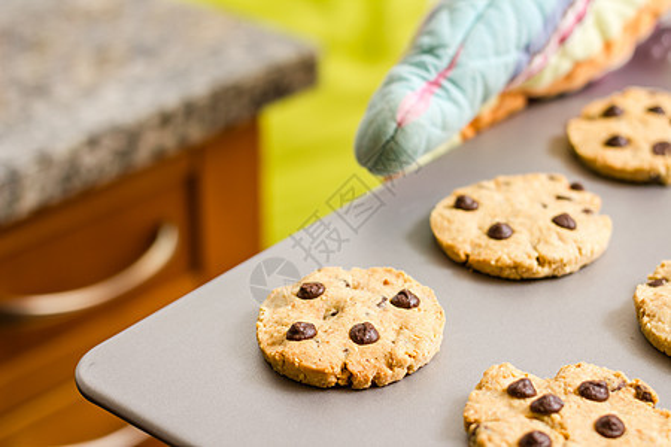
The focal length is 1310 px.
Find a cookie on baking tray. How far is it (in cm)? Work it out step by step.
Pixel: (351, 327)
Opposite edges: (257, 333), (443, 322)
Apparent size = √((443 - 257)² + (333 - 322)²) = 186 px
Real size ≈ 7.4 cm
Distance from the camera = focal length × real size / apparent size = 1310 × 7.4 / 186 = 52.1 cm
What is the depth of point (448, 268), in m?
0.566
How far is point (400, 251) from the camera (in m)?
0.574
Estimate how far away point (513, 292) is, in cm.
55.3
